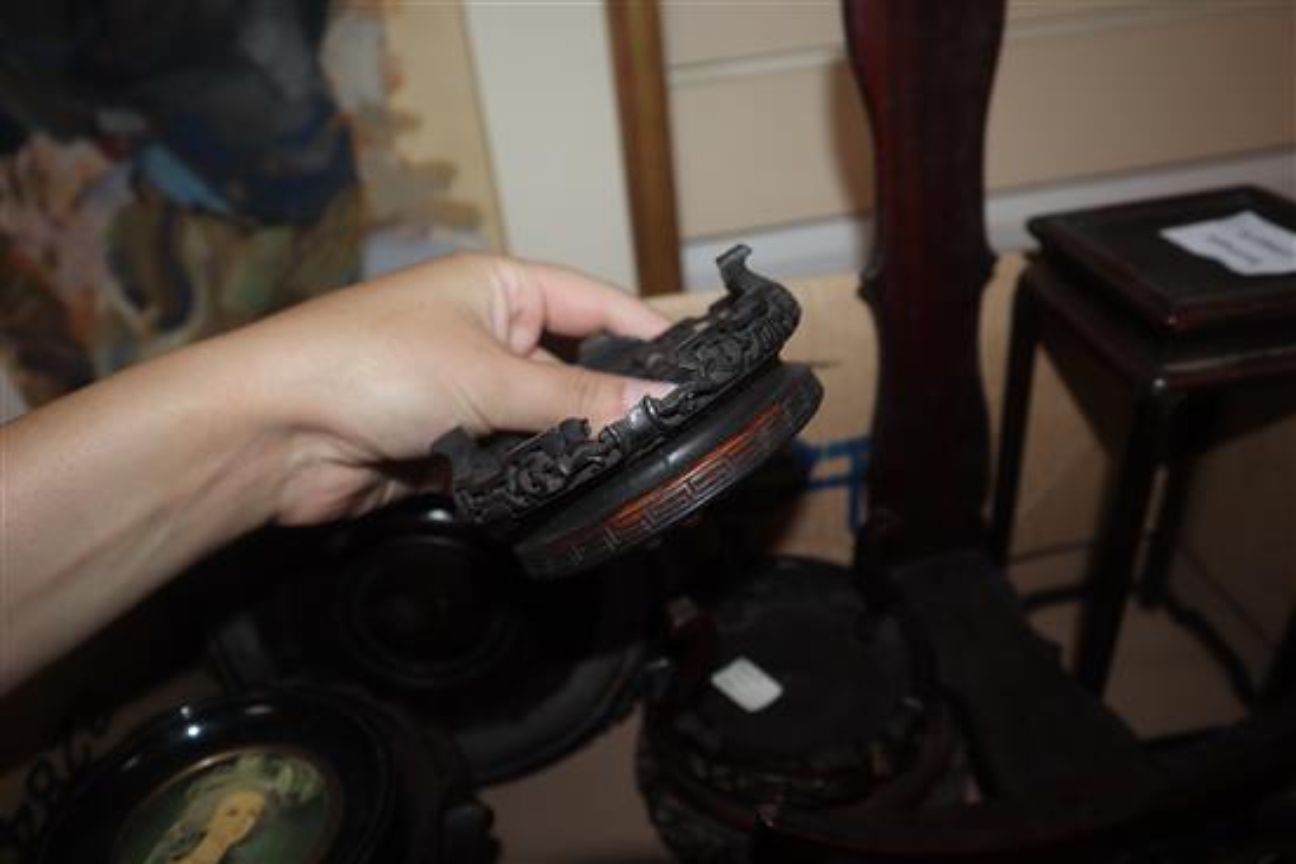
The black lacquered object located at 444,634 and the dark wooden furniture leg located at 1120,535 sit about 13 inches from each other.
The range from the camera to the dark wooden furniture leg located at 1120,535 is 22 inches.
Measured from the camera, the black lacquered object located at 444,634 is 23 inches away.
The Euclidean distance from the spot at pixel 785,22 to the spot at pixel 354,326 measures 11 inches.
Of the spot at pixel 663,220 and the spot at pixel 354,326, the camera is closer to the spot at pixel 354,326.
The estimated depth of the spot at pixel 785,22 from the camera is 23 inches.
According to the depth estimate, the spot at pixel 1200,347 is 20 inches from the camera.
